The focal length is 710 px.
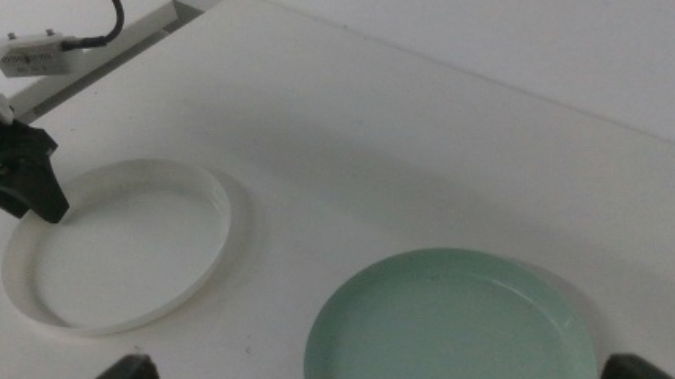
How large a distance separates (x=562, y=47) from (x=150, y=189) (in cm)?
38.4

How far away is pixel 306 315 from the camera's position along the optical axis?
523 millimetres

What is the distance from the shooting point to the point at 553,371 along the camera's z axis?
46.3 cm

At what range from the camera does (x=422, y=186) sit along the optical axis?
60.4cm

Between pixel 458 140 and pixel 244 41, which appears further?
pixel 244 41

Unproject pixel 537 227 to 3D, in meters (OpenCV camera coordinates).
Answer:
(0.157, 0.030, 0.558)

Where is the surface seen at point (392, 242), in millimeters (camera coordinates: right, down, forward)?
(44, 43, 563)

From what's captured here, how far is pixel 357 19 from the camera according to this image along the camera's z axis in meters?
0.788

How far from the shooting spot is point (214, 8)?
85.4 centimetres

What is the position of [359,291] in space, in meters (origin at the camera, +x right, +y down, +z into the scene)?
(0.016, 0.075, 0.521)

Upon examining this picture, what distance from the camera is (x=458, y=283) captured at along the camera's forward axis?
20.53 inches

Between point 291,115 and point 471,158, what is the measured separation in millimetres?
182

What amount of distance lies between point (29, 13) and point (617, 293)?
29.95 inches

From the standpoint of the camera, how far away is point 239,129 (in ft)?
2.254

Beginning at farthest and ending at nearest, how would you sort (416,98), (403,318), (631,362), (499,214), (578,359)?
(416,98), (499,214), (403,318), (578,359), (631,362)

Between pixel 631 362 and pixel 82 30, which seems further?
pixel 82 30

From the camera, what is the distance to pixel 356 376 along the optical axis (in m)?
0.476

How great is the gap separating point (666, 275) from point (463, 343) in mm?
159

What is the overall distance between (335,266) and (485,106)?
22.7 centimetres

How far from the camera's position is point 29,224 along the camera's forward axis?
0.611 meters

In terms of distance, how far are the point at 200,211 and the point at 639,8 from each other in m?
0.387

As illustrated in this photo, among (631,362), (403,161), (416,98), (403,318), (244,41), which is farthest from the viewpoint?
(244,41)

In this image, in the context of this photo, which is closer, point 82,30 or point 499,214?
point 499,214
